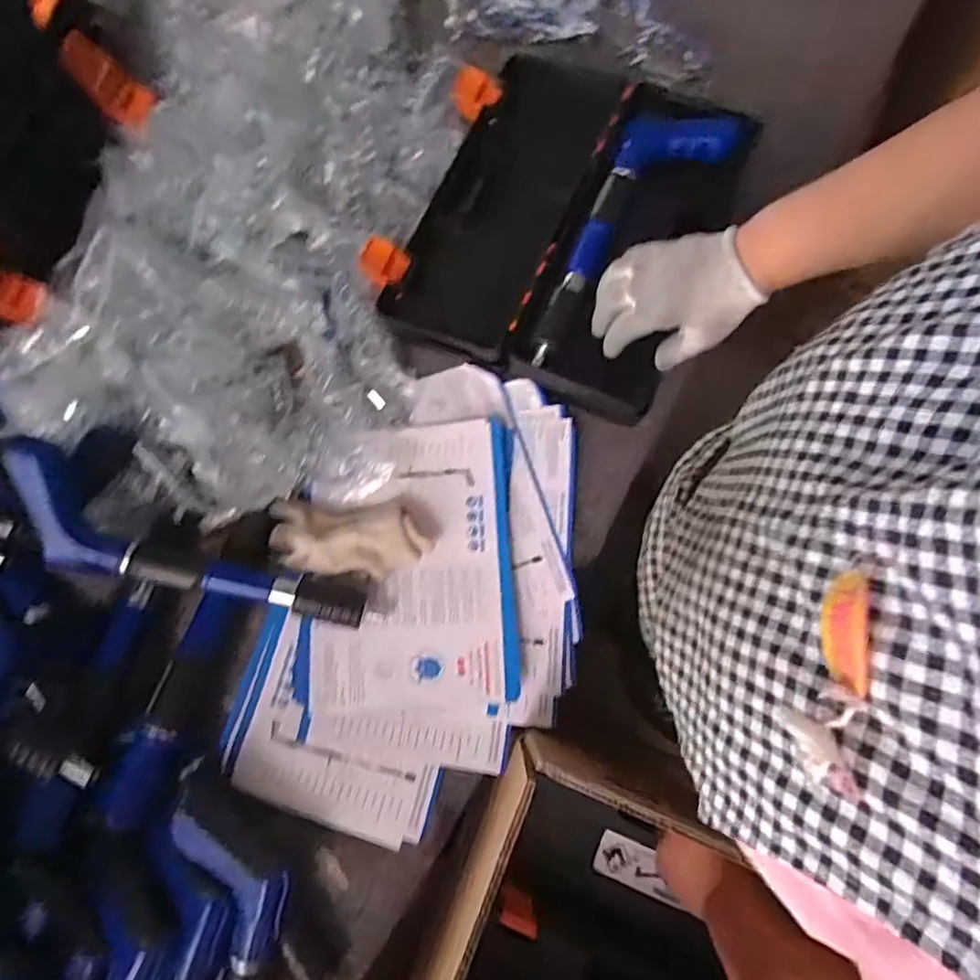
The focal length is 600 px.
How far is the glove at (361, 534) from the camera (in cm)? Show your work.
Edge pixels: (268, 540), (433, 541)
Actual span parallel to the image plane ~ 15.2 cm
Span in the image = sqrt((433 - 268)**2 + (541 - 540)**2) = 165 px
Depth = focal length * actual span / span in the image = 600 * 15.2 / 165 = 55.3 cm
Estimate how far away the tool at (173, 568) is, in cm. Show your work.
Edge pixels: (0, 459), (359, 623)
Actual span parallel to the image plane ~ 34.0 cm
Span in the image = sqrt((359 - 0)**2 + (623 - 459)**2) = 395 px
Depth = focal length * actual span / span in the image = 600 * 34.0 / 395 = 51.6 cm
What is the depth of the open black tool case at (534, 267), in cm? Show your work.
Edge pixels: (626, 77), (508, 375)
Actual span parallel to the image plane ~ 32.4 cm
Span in the image = sqrt((626 - 508)**2 + (375 - 77)**2) = 321 px
Depth = focal length * actual span / span in the image = 600 * 32.4 / 321 = 60.6 cm
